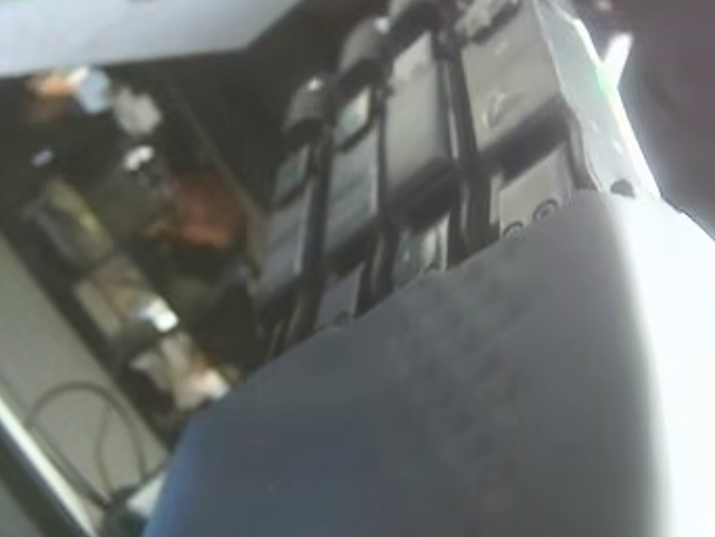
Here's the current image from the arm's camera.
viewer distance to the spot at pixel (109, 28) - 48 centimeters
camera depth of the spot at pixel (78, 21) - 44 centimeters
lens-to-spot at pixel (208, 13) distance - 62 centimeters
